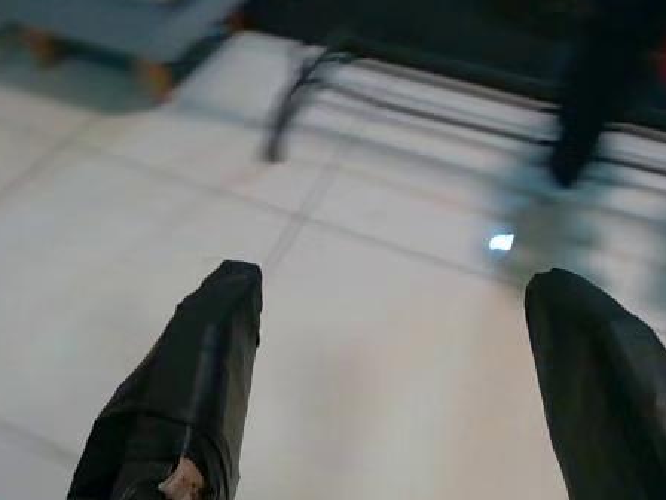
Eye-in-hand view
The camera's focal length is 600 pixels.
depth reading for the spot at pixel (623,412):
7.2 centimeters
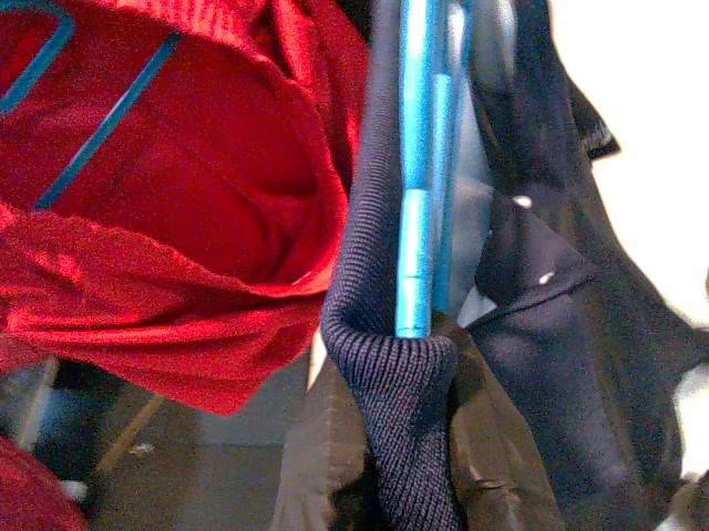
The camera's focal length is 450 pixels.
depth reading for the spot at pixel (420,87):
9.9 centimeters
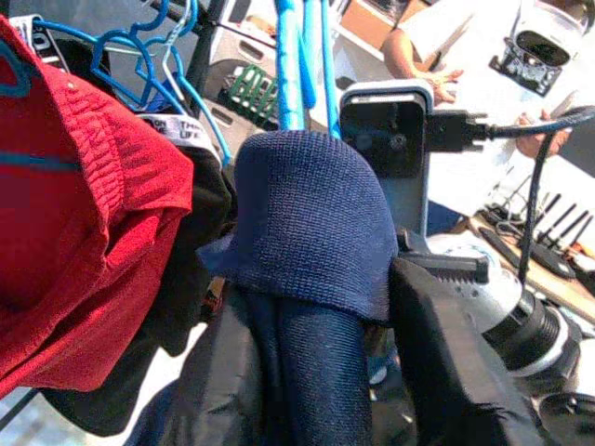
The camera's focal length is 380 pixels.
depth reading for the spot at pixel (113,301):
37.3 centimeters
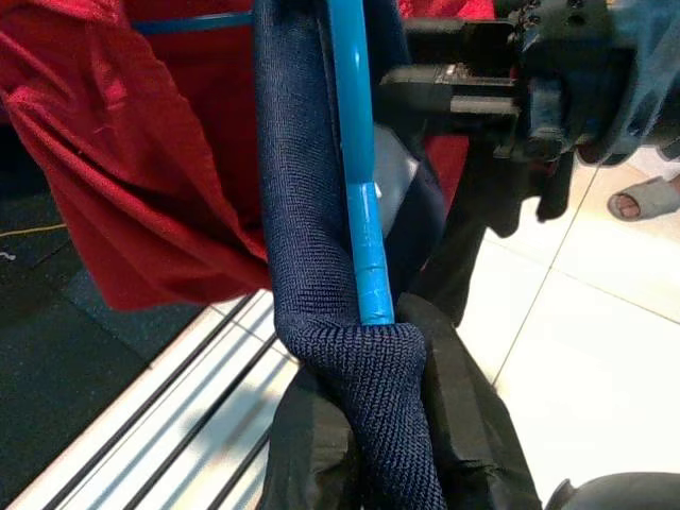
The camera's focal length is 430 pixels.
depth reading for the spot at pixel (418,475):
6.3 centimeters
